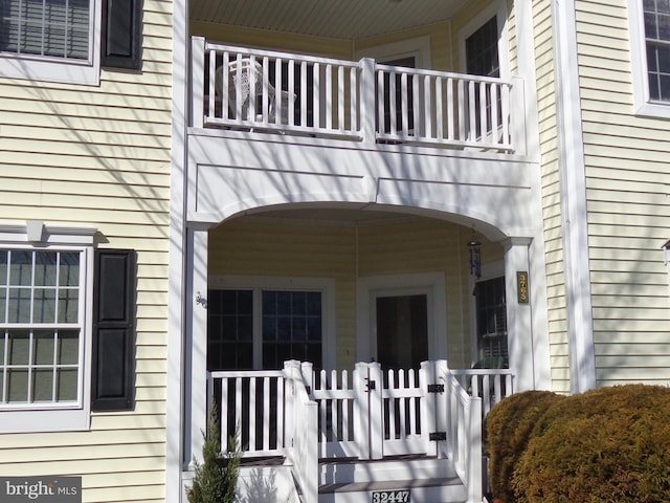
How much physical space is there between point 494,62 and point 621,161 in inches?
83.0

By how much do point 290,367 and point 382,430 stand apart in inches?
43.3

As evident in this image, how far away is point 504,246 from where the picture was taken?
8875 mm

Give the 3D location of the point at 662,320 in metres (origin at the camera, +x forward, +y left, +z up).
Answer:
(8.40, -3.36, -0.70)

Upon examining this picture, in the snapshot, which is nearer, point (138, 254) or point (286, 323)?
point (138, 254)

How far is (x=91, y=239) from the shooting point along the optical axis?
721 cm

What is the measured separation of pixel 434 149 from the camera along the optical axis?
8531 millimetres

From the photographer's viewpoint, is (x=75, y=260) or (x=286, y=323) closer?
(x=75, y=260)

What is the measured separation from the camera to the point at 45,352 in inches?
277

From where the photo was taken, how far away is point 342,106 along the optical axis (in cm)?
825

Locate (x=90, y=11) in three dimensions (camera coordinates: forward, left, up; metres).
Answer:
(7.56, 2.26, 2.22)

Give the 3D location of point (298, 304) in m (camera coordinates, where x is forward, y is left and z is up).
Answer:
(10.52, 0.47, -0.68)

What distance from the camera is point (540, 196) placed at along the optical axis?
8.80 m

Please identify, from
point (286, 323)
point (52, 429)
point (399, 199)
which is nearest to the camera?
point (52, 429)

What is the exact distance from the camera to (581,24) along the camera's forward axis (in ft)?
28.0

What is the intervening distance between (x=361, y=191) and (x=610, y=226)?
8.46 feet

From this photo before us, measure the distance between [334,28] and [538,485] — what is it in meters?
6.65

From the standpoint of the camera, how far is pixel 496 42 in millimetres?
9734

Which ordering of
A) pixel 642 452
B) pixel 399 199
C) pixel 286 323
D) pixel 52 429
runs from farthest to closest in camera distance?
pixel 286 323 > pixel 399 199 > pixel 52 429 > pixel 642 452

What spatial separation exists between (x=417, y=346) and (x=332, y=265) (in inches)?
59.4

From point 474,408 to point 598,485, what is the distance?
1.68 meters

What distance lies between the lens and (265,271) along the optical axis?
33.9 feet
